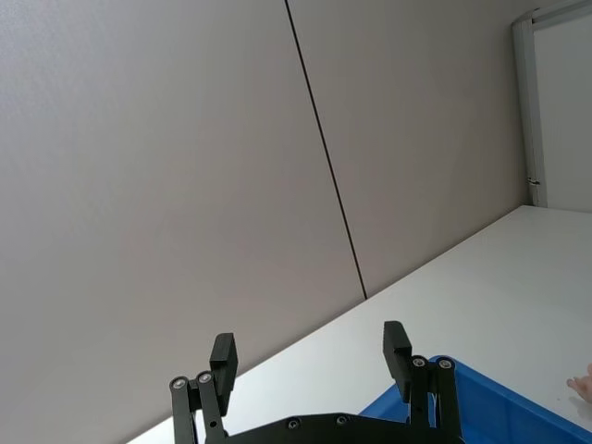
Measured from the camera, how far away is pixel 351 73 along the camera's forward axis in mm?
532

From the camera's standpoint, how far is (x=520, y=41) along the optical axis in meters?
0.649

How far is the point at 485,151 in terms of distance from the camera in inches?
27.06

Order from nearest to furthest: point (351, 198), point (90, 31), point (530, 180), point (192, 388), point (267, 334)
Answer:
1. point (192, 388)
2. point (90, 31)
3. point (267, 334)
4. point (351, 198)
5. point (530, 180)

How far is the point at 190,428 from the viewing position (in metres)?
0.134

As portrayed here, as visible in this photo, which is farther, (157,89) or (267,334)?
(267,334)

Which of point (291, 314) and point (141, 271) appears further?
point (291, 314)

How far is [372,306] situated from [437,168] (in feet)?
0.881

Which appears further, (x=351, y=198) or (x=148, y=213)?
(x=351, y=198)

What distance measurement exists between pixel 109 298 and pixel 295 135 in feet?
1.024

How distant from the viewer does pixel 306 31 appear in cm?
49.1

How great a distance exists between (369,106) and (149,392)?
19.71 inches

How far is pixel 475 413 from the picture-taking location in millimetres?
326

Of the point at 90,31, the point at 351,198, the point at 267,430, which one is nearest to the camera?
the point at 267,430

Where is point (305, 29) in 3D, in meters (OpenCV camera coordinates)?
(0.011, -0.253, 0.490)

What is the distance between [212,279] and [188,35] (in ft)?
0.989

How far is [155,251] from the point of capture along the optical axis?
441 millimetres

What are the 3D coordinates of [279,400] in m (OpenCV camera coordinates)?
(-0.022, 0.225, 0.445)

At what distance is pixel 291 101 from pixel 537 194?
0.551 metres

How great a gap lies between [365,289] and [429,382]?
46.3cm

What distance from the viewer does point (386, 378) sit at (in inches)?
17.03

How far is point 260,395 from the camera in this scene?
46.1 cm

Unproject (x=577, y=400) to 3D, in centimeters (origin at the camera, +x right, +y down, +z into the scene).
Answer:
(26.5, 17.5, 34.3)
